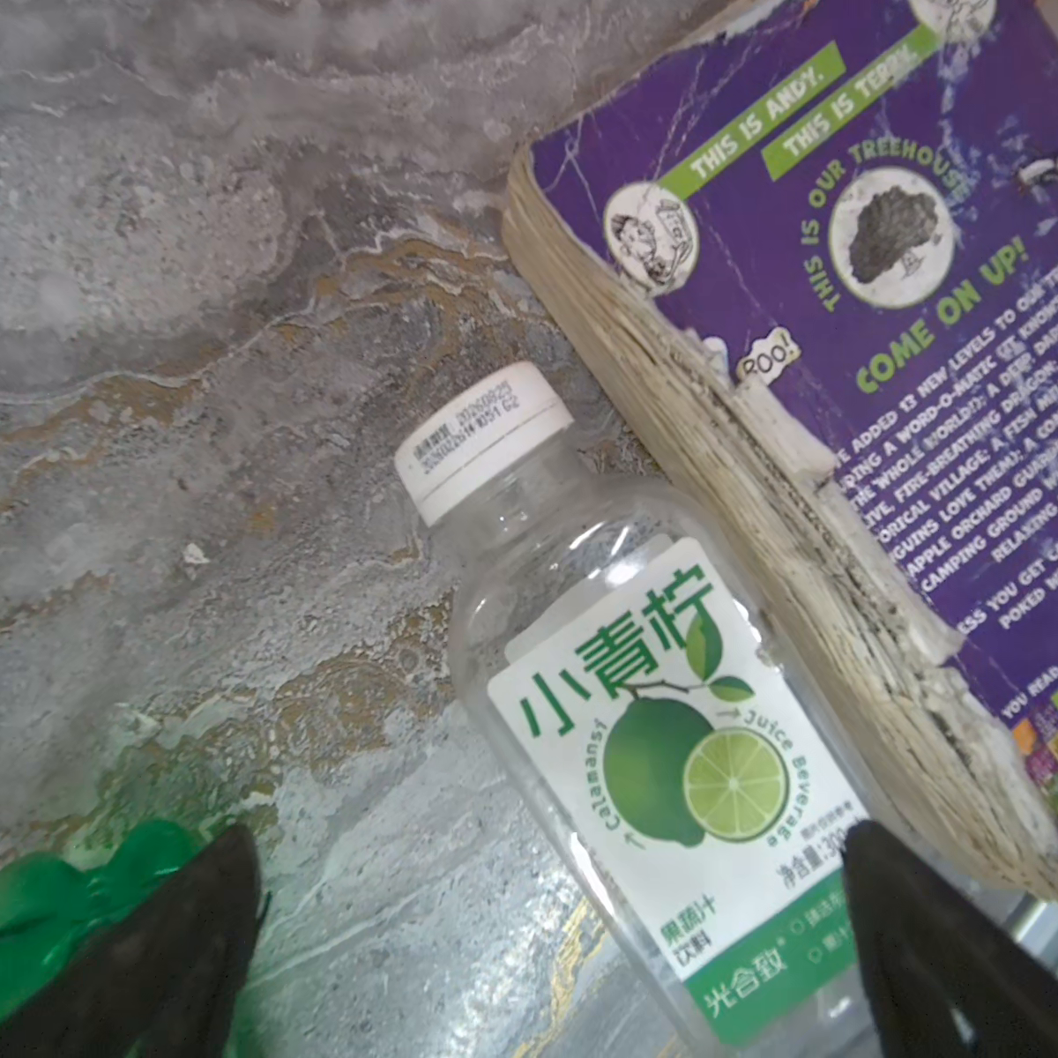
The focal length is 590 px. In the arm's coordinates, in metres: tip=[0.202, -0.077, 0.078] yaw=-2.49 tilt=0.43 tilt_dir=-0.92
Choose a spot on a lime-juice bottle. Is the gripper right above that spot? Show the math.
Lime-juice bottle: pixel (658, 725)
Where the gripper would land: (560, 776)
Offset right in the picture ≈ 0.021 m
Offset up in the picture ≈ 0.011 m
Picture right, in the arm's axes = (cos(yaw), sin(yaw)) = (cos(-2.49), sin(-2.49)) = (-0.795, -0.606)
Picture up, in the arm's axes = (-sin(yaw), cos(yaw)) = (0.606, -0.795)
Move = offset right × picture right + offset up × picture up = 0.021 × (-0.795, -0.606) + 0.011 × (0.606, -0.795) = (-0.010, -0.021) m
New position = tip + move = (0.202, -0.077) + (-0.010, -0.021) = (0.192, -0.098) m
Length of the move = √((-0.010)² + (-0.021)²) = 0.023 m
Lined up (within 0.02 m)? 0.023 ≥ 0.02, so no
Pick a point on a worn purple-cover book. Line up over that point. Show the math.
Worn purple-cover book: pixel (864, 189)
Where the gripper would land: (560, 776)
Offset right in the picture ≈ 0.069 m
Offset up in the picture ≈ 0.121 m
Picture right, in the arm's axes = (cos(yaw), sin(yaw)) = (cos(-2.49), sin(-2.49)) = (-0.795, -0.606)
Picture up, in the arm's axes = (-sin(yaw), cos(yaw)) = (0.606, -0.795)
Move = offset right × picture right + offset up × picture up = 0.069 × (-0.795, -0.606) + 0.121 × (0.606, -0.795) = (0.018, -0.138) m
New position = tip + move = (0.202, -0.077) + (0.018, -0.138) = (0.220, -0.215) m
Length of the move = √(0.018² + (-0.138)²) = 0.139 m
Lined up to begin with (within 0.02 m)? 0.139 ≥ 0.02, so no
